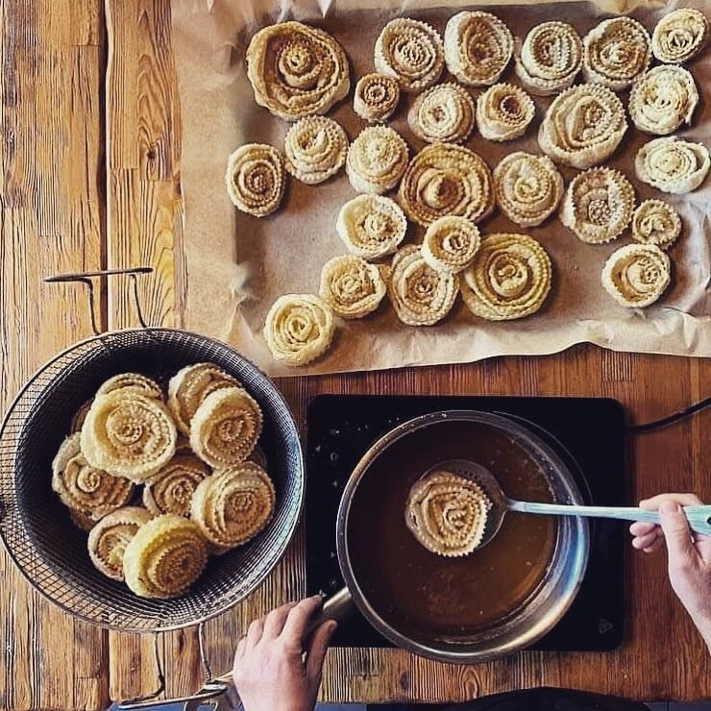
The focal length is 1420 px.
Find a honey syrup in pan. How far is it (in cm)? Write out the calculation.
Position in the image: (434, 576)
Edges: (415, 638), (484, 425)
Size in pixels = sqrt((484 - 415)^2 + (638 - 425)^2) = 224 px
Real size ≈ 20.4 cm
Depth = focal length * real size / size in pixels = 1420 * 20.4 / 224 = 129.3 cm
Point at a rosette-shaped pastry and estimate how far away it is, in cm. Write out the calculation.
Position in the image: (297, 70)
Edges: (247, 47), (347, 92)
Size in pixels = sqrt((347 - 247)^2 + (92 - 47)^2) = 110 px
Real size ≈ 10.8 cm
Depth = focal length * real size / size in pixels = 1420 * 10.8 / 110 = 139.4 cm
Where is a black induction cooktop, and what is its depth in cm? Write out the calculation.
Position in the image: (542, 415)
Edges: (308, 461), (623, 525)
Size in pixels = sqrt((623 - 308)^2 + (525 - 461)^2) = 321 px
Real size ≈ 30.4 cm
Depth = focal length * real size / size in pixels = 1420 * 30.4 / 321 = 134.5 cm
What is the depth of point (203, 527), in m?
1.266
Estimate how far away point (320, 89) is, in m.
1.402
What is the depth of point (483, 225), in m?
1.410
